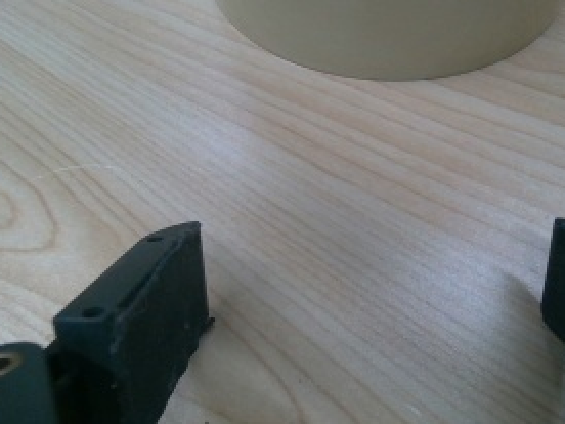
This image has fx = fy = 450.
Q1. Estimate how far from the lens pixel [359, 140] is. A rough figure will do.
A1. I'd say 13 centimetres.

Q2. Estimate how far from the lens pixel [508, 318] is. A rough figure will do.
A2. I'd say 10 centimetres.

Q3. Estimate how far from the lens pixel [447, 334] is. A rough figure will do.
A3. I'd say 10 centimetres.

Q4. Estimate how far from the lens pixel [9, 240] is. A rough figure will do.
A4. I'd say 12 centimetres.

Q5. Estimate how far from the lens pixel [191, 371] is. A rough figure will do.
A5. I'd say 10 centimetres.

